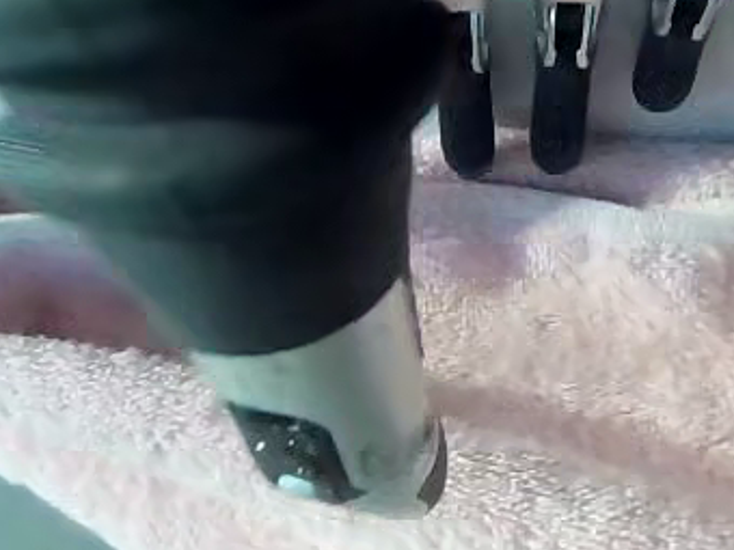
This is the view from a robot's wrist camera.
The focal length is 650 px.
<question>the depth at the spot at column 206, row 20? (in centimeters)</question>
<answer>Close to 4.6 cm.</answer>
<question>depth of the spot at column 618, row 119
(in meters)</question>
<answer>0.150 m or so.</answer>
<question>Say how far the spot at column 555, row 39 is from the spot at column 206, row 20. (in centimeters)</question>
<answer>Best guess: 9.8 cm.</answer>
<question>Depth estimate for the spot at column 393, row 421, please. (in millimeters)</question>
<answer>Depth: 92 mm.</answer>
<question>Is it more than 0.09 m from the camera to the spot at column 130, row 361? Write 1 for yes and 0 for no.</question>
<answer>1</answer>
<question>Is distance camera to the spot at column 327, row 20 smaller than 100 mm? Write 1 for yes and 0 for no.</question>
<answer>1</answer>
